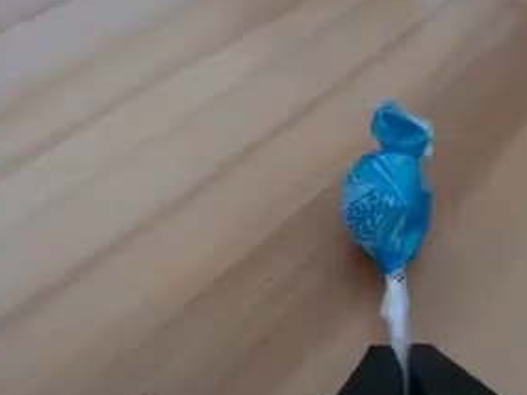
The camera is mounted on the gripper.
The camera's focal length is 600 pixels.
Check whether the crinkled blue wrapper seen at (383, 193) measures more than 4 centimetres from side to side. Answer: nope
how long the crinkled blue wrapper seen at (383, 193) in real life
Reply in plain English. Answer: I'd guess 3.5 centimetres.
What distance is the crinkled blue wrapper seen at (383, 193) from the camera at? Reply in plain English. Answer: 11.4 centimetres, roughly.
